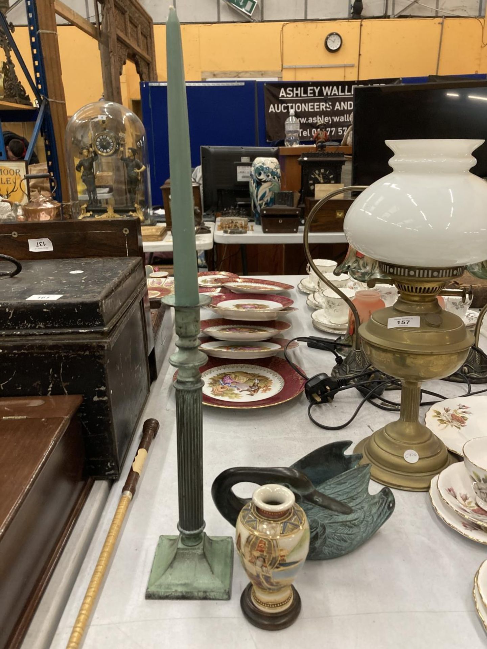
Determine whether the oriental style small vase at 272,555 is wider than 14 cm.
Nope.
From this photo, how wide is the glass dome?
29.7 cm.
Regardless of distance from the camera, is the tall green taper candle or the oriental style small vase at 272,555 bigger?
The tall green taper candle.
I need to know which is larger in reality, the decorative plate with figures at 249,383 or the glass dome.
The glass dome.
